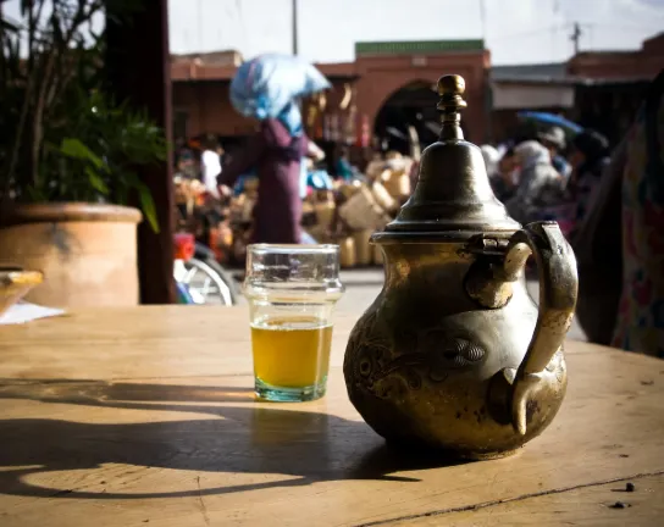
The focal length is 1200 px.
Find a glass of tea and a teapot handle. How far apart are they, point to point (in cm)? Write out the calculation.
Glass of tea: at (292, 317), depth ≈ 77.2 cm
Teapot handle: at (549, 303), depth ≈ 56.2 cm
Offset in the image plane ≈ 12.9 cm
Depth offset = 77.2 - 56.2 = 21.0 cm
Total distance = sqrt(offset in the image plane^2 + depth offset^2) = sqrt(12.9^2 + 21.0^2) = 24.6 cm
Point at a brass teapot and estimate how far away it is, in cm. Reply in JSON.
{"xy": [461, 314], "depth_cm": 61.2}
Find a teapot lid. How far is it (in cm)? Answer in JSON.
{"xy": [451, 184], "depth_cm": 62.2}
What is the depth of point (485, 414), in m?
0.596
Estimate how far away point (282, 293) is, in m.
0.769
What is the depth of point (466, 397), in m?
0.596
